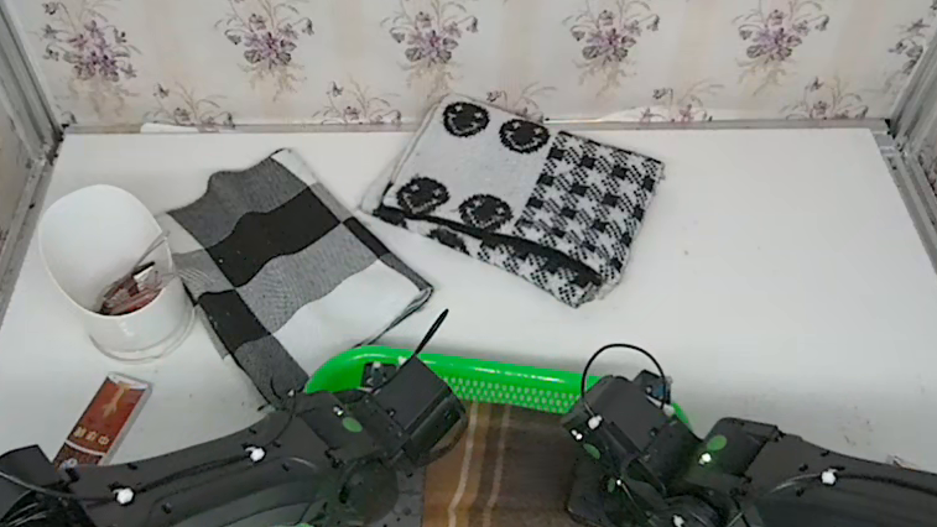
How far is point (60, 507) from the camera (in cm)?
47.7
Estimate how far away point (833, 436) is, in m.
0.953
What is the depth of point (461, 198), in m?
1.096
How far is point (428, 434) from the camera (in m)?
0.709
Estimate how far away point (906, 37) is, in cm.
118.3
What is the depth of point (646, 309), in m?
1.045
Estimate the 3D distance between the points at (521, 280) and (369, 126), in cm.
34.5
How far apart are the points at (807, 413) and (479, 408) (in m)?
0.367
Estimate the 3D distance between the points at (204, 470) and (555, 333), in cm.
58.2
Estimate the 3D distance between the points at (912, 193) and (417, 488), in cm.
80.7
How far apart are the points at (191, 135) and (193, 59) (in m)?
0.115
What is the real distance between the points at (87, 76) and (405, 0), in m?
0.439
